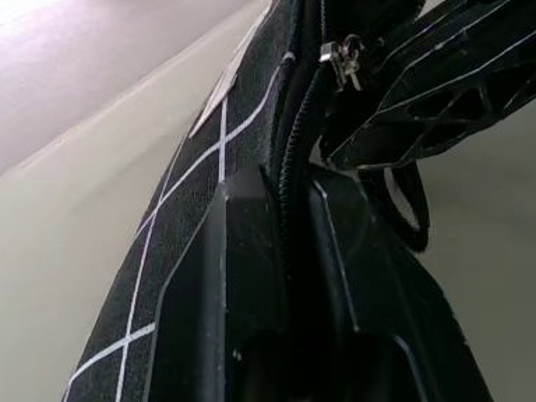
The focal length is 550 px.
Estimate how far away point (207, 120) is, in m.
0.14
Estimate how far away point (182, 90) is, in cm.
28.8
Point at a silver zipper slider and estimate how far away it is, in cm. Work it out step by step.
Pixel: (345, 53)
Edge pixels: (341, 42), (341, 88)
Span in the image = 88 - 42 = 46 px
Physical span ≈ 1.0 cm
Depth = focal length * physical span / span in the image = 550 * 1.0 / 46 = 12.0 cm
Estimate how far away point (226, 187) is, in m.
0.08
